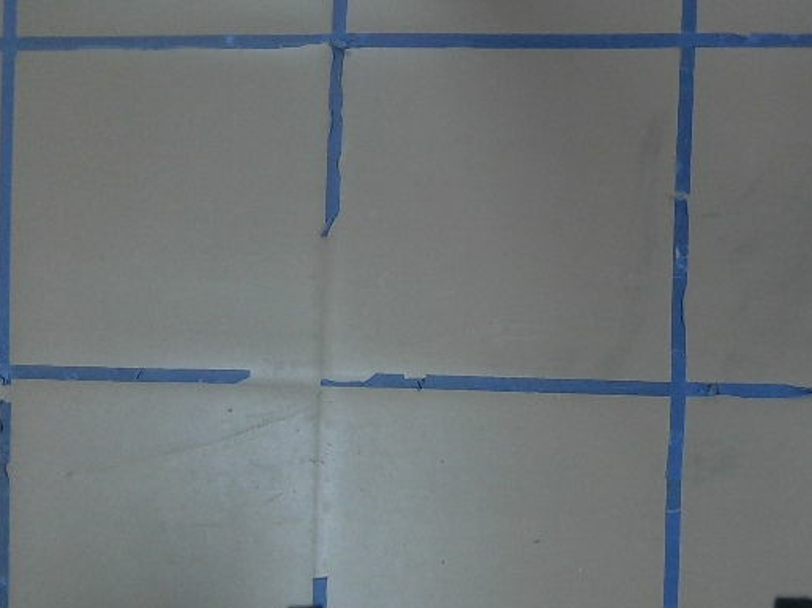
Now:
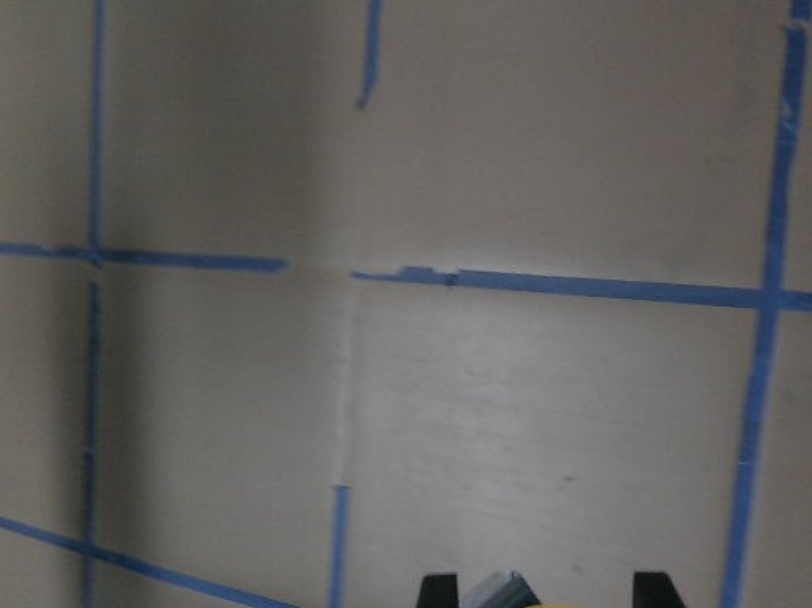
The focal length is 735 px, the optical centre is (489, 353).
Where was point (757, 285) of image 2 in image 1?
[668, 379]
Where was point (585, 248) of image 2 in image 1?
[536, 356]
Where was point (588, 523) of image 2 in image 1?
[554, 576]
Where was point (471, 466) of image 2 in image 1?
[448, 543]
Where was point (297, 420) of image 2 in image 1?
[267, 524]
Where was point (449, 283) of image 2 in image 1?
[418, 388]
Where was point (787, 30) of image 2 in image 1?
[674, 199]
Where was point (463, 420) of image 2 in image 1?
[438, 505]
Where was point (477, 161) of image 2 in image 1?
[439, 287]
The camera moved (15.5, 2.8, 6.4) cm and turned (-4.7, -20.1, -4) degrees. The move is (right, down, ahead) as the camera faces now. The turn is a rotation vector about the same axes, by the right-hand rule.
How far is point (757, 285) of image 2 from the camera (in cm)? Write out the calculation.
Same point in image 1: (668, 379)
Lens distortion: small
With the camera's turn undone = (668, 379) rotated by (4.7, 20.1, 4) degrees = (980, 342)
Disparity in x = 980 - 757 = 223 px
Pixels from centre = 980 - 489 = 491 px
Depth = (focal length * move right - pixels from centre * move ahead) / disparity = (735 * 15.5 - 491 * 6.4) / 223 = (11392.5 - 3142.4) / 223 = 8250.1 / 223 = 37.0 cm
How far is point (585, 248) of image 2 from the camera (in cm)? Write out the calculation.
Same point in image 1: (536, 356)
Lens distortion: small
With the camera's turn undone = (536, 356) rotated by (4.7, 20.1, 4) degrees = (815, 306)
Disparity in x = 815 - 585 = 230 px
Pixels from centre = 815 - 489 = 326 px
Depth = (focal length * move right - pixels from centre * move ahead) / disparity = (735 * 15.5 - 326 * 6.4) / 230 = (11392.5 - 2086.4) / 230 = 9306.1 / 230 = 40.5 cm
